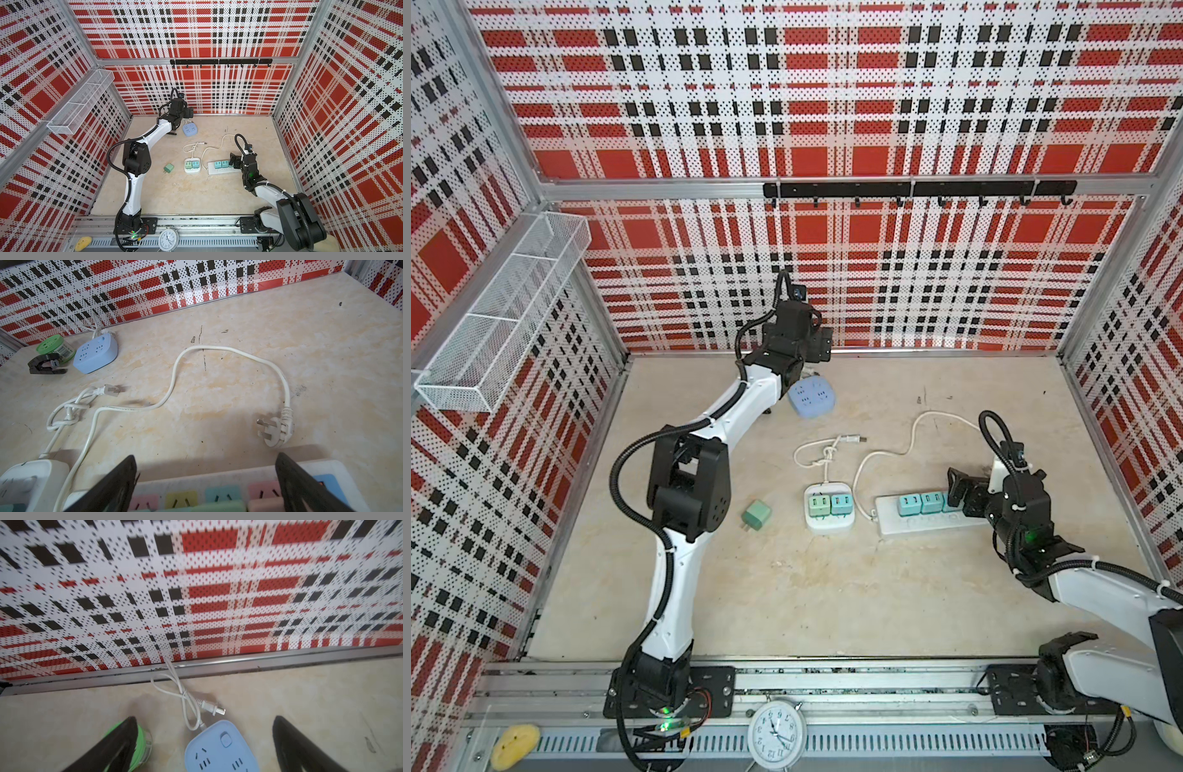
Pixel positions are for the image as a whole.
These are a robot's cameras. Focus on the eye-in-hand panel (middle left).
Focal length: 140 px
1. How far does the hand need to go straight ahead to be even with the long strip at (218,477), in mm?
25 mm
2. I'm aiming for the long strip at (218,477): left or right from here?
right
